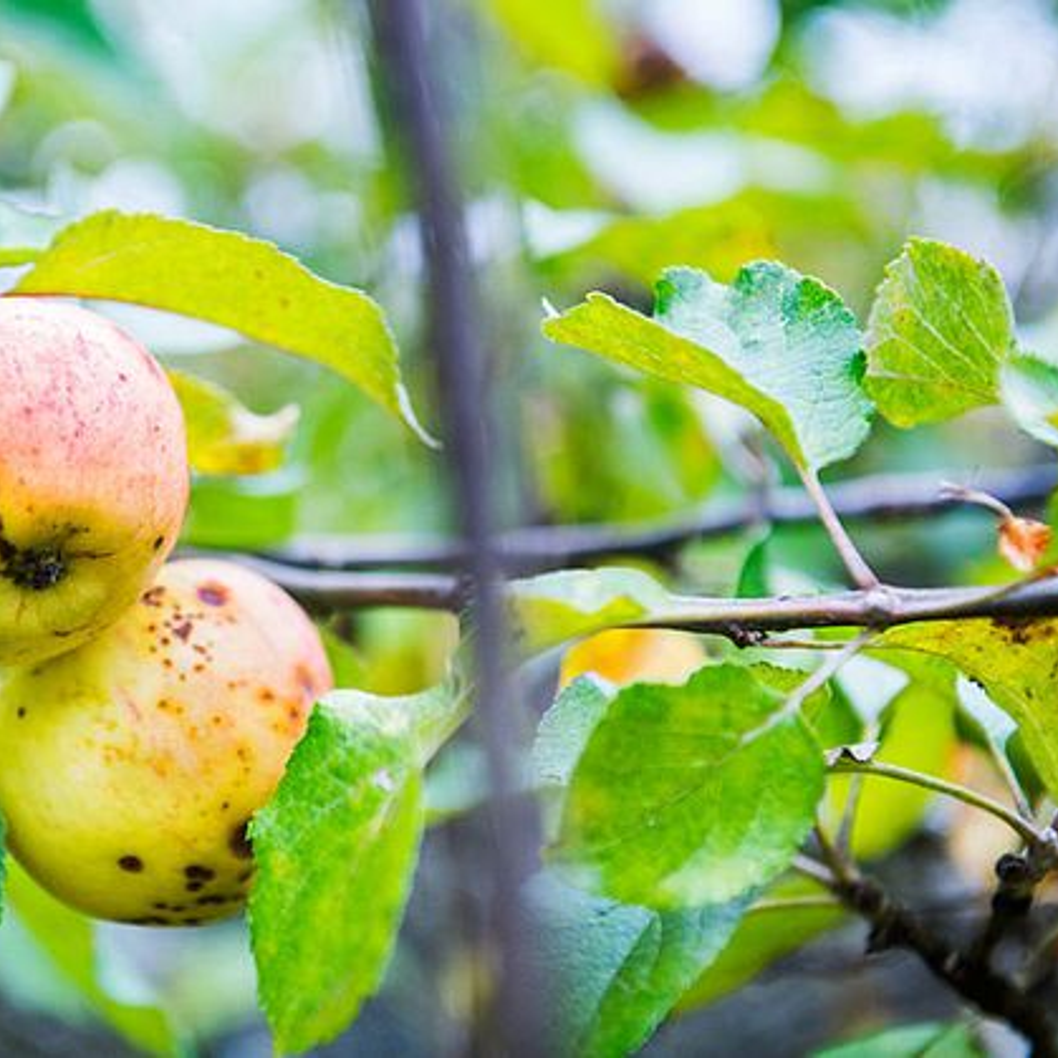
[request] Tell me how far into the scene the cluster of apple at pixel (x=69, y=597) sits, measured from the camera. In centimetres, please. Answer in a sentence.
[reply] Looking through the camera, the cluster of apple at pixel (x=69, y=597) is about 40.4 centimetres away.
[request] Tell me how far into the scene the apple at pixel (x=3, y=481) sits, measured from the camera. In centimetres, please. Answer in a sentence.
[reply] Looking through the camera, the apple at pixel (x=3, y=481) is about 39.0 centimetres away.
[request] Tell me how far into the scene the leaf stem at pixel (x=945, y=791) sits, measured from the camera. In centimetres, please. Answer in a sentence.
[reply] Looking through the camera, the leaf stem at pixel (x=945, y=791) is about 41.8 centimetres away.
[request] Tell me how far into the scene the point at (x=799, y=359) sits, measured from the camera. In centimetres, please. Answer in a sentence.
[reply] Looking through the camera, the point at (x=799, y=359) is about 41.7 centimetres away.
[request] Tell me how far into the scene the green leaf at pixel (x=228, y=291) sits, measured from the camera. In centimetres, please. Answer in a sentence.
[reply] Looking through the camera, the green leaf at pixel (x=228, y=291) is about 43.9 centimetres away.
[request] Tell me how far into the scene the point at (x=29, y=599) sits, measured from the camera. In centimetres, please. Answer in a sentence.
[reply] Looking through the camera, the point at (x=29, y=599) is about 40.1 centimetres away.
